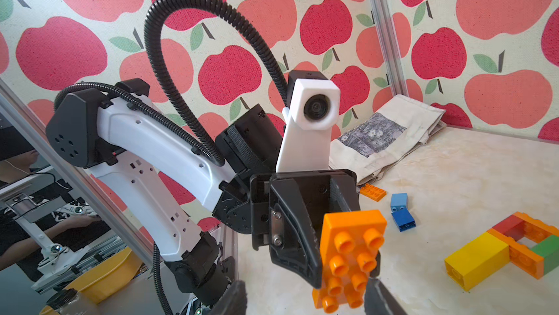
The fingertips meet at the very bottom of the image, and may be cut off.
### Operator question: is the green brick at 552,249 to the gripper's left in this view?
No

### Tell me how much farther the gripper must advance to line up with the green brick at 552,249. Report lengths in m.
0.147

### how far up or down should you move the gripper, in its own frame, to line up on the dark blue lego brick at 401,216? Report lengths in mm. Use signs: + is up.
-191

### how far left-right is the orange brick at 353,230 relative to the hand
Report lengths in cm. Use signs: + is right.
+2.7

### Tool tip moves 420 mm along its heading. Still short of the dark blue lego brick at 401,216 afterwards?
No

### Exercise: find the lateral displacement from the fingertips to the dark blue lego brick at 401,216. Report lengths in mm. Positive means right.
+194

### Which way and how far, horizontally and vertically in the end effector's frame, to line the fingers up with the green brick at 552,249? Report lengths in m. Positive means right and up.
(+0.314, -0.124)

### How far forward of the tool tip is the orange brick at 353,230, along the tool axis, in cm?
3.4

